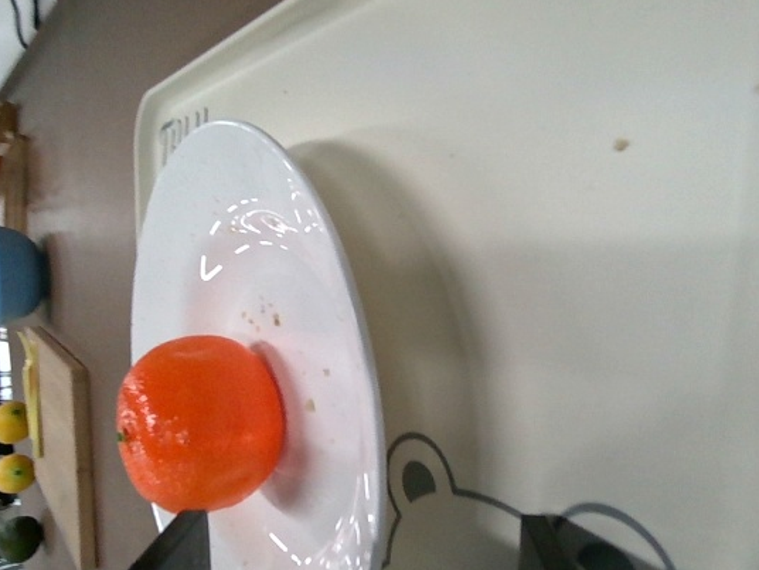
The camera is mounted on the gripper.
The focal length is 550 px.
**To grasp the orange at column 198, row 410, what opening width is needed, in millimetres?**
64 mm, roughly.

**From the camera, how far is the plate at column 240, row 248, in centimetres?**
Close to 23.4 cm.

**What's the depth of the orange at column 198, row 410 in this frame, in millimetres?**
Estimated at 209 mm.

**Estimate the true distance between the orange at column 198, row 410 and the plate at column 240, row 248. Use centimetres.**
About 7.1 cm apart.

